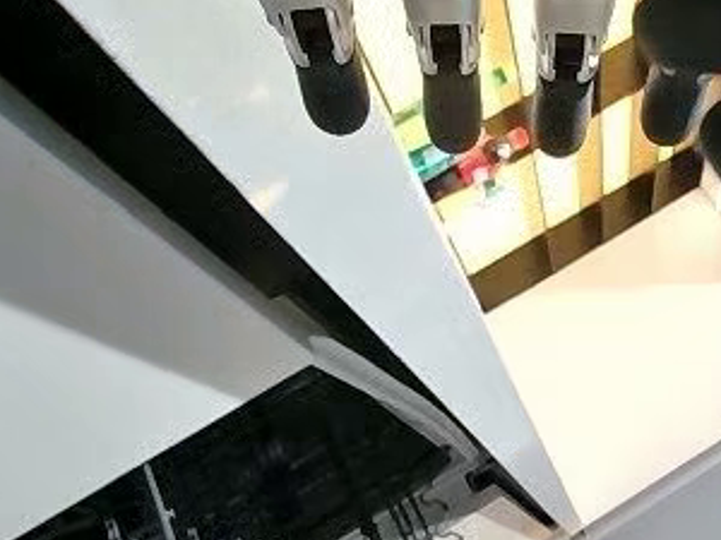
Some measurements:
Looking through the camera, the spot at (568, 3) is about 144 mm away.
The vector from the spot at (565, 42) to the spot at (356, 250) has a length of 117 mm.
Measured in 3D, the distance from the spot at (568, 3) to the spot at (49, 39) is 96 mm.
